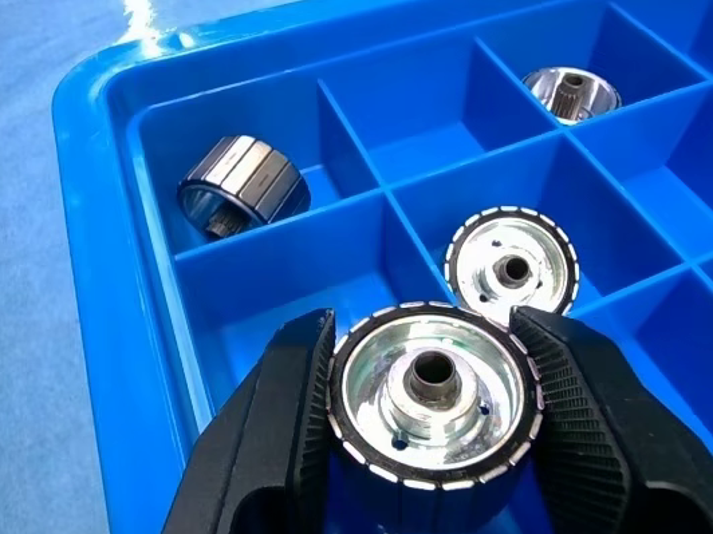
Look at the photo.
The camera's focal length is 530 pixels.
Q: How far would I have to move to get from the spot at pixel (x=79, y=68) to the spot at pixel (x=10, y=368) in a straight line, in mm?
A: 85 millimeters
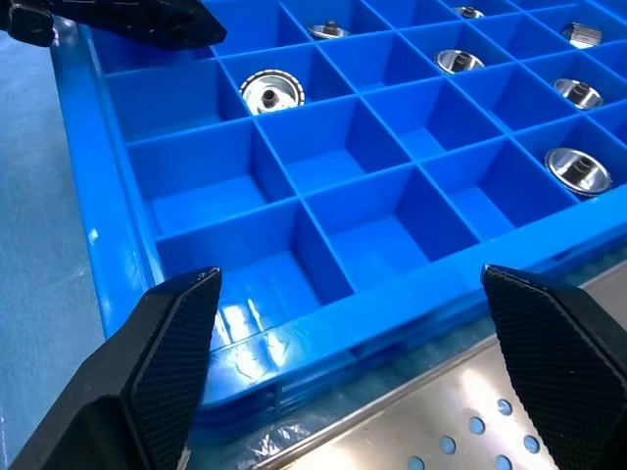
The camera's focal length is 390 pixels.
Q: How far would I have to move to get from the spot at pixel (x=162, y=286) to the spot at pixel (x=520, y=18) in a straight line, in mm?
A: 298 millimeters
